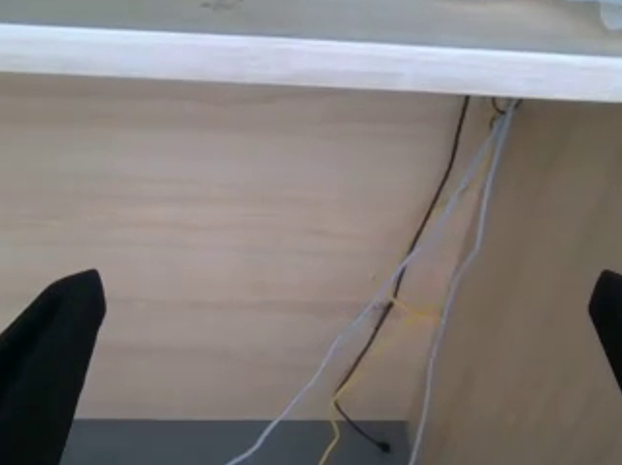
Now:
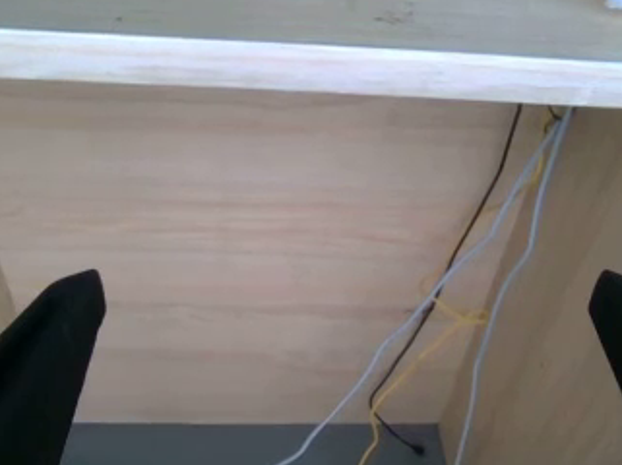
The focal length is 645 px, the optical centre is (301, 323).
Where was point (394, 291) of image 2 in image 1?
[351, 287]
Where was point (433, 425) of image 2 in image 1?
[399, 422]
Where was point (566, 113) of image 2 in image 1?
[509, 107]
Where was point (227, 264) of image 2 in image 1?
[183, 260]
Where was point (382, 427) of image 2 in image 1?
[345, 423]
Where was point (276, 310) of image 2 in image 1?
[234, 306]
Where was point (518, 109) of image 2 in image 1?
[465, 103]
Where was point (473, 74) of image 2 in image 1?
[302, 60]
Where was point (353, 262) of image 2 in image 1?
[308, 258]
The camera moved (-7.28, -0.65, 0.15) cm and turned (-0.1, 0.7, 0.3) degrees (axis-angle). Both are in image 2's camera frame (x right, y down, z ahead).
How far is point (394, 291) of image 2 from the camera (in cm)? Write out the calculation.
Match in image 1: (351, 287)
Lens distortion: small
Without the rotation = (351, 287) rotated by (0.1, -0.7, -0.3) degrees = (343, 286)
Disparity in x = 343 - 394 = -51 px
Pixels from centre = 343 - 301 = 42 px
Depth = (focal length * move right - pixels from centre * move ahead) / disparity = (645 * (-7.28) - 42 * 0.15) / (-51) = (-4695.6 - 6.3) / (-51) = -4701.9 / (-51) = 92.2 cm
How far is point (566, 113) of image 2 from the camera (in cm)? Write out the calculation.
Match in image 1: (509, 107)
Lens distortion: small
Without the rotation = (509, 107) rotated by (0.1, -0.7, -0.3) degrees = (499, 106)
Disparity in x = 499 - 566 = -67 px
Pixels from centre = 499 - 301 = 198 px
Depth = (focal length * move right - pixels from centre * move ahead) / disparity = (645 * (-7.28) - 198 * 0.15) / (-67) = (-4695.6 - 29.7) / (-67) = -4725.3 / (-67) = 70.5 cm
